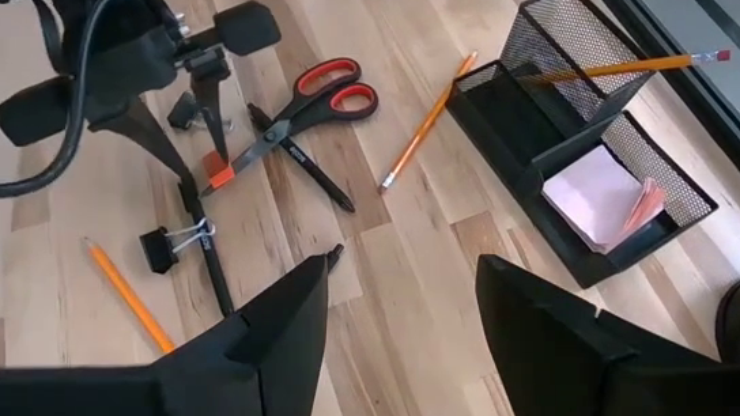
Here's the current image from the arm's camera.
| distance, fingertips to the organizer at x=591, y=154 (inches) | 13 |
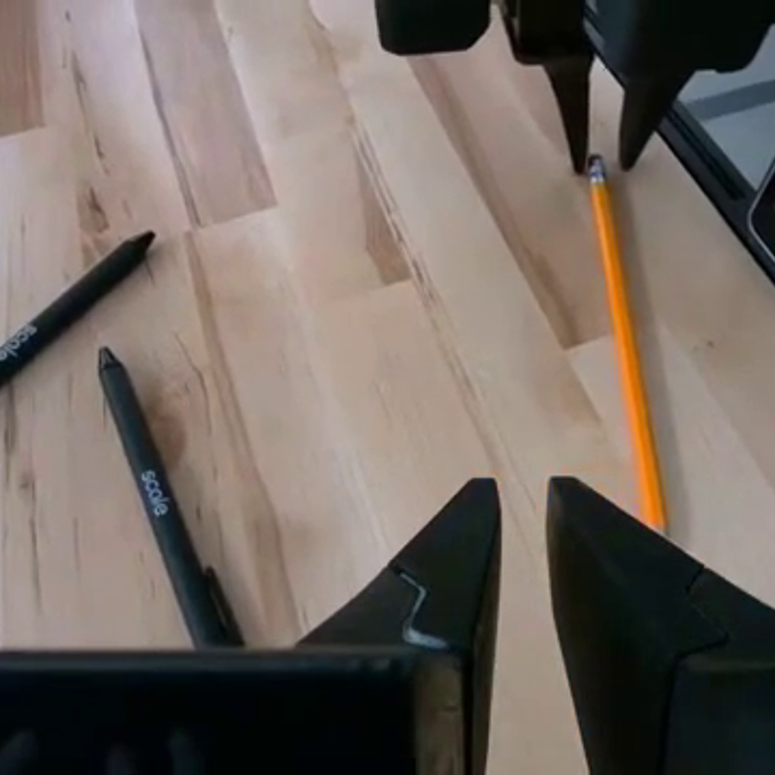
| distance, fingertips to the pen at x=1, y=360 (inches) | 10 |
